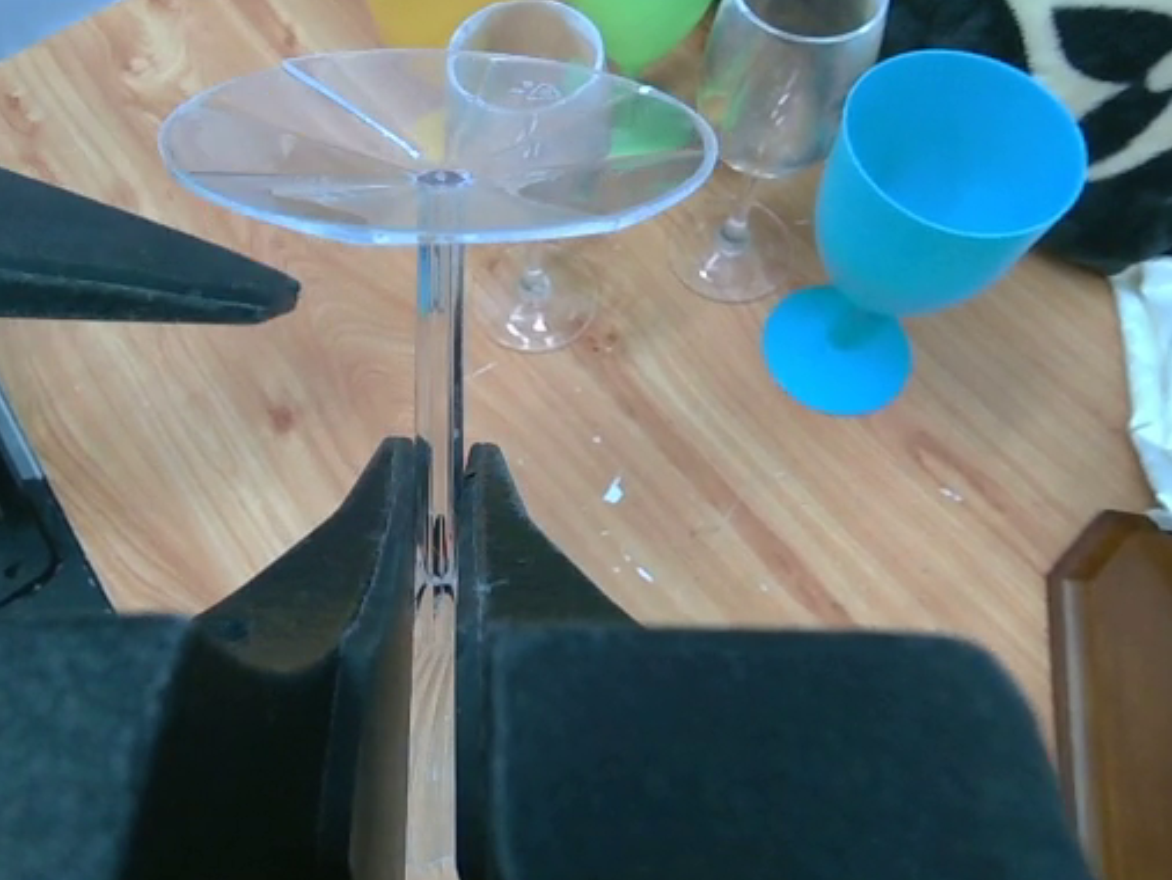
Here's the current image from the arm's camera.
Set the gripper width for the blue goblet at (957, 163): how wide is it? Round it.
3 inches wide.

